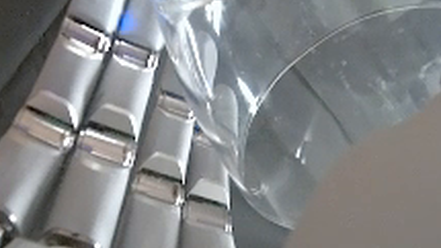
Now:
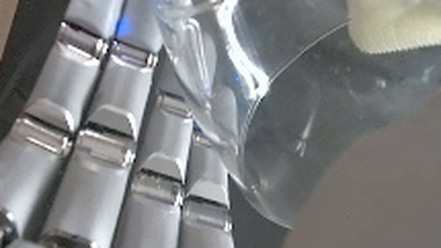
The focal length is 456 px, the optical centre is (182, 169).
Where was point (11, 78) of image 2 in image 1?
out of view
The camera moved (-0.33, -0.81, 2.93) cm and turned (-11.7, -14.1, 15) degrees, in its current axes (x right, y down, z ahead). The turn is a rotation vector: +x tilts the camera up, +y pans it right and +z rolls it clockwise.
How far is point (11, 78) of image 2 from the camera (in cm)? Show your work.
Match in image 1: out of view, so can't triangulate
Depth ≈ 51.4 cm
